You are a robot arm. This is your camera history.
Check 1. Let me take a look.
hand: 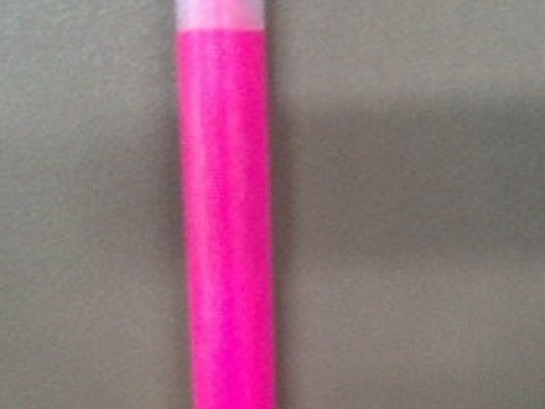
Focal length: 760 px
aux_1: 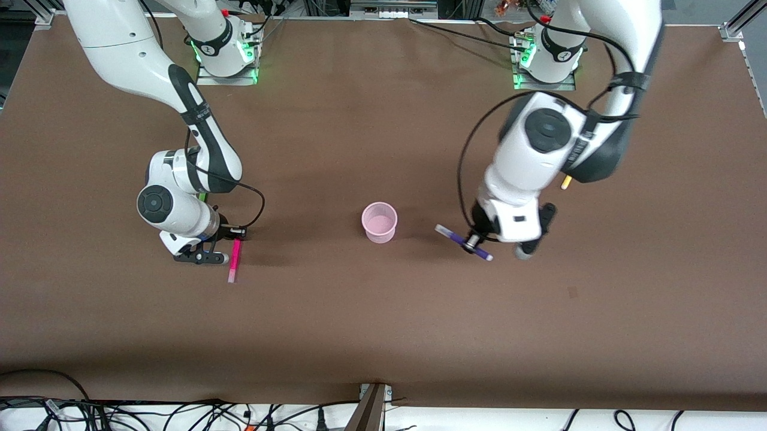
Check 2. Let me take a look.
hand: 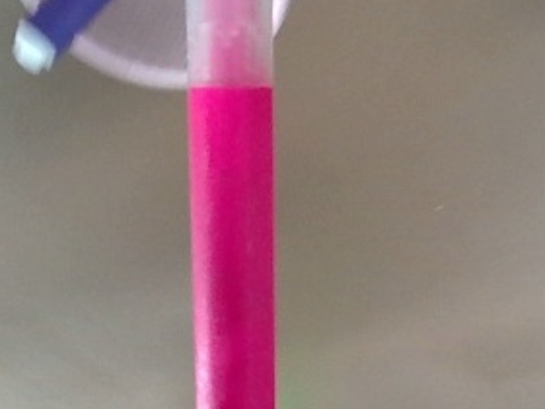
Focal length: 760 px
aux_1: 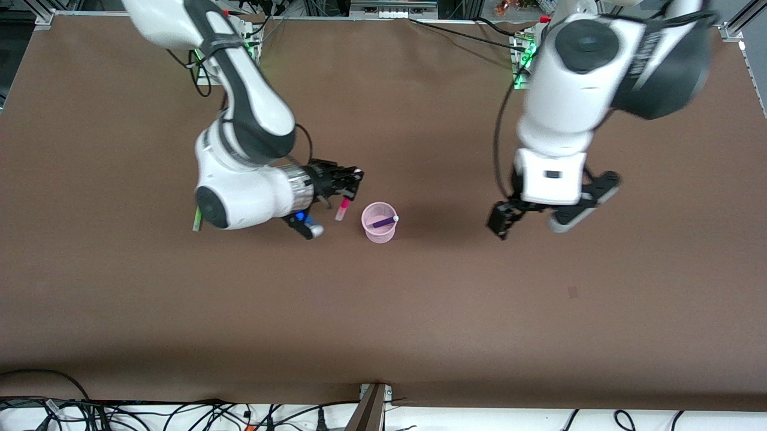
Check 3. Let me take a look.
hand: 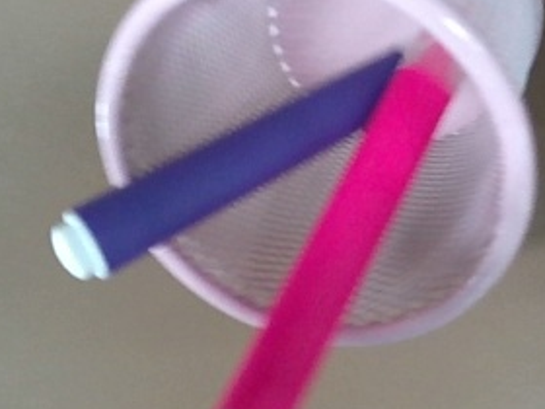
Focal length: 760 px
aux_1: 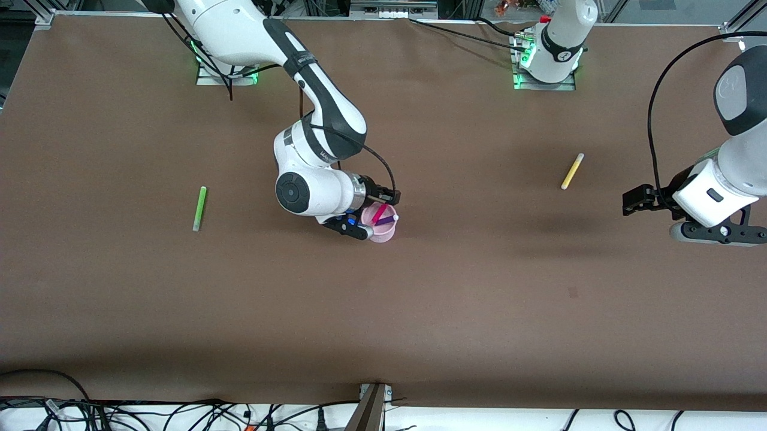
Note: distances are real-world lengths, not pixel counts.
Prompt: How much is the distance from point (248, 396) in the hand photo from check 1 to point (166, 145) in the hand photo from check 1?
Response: 0.049 m

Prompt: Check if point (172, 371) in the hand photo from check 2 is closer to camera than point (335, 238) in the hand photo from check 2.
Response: No

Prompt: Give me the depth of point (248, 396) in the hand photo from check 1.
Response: 0.136 m

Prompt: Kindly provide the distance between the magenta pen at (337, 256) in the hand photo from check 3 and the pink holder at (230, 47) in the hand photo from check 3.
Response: 0.060 m

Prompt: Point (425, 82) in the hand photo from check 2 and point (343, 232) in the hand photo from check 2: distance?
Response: 0.125 m

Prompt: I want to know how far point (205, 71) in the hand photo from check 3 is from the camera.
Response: 0.165 m

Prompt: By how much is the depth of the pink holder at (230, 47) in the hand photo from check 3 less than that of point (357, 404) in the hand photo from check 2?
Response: 0.444 m

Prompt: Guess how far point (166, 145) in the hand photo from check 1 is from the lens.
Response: 0.143 m

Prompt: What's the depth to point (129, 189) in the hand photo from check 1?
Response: 0.144 m

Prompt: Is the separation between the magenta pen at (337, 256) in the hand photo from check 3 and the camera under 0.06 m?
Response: No

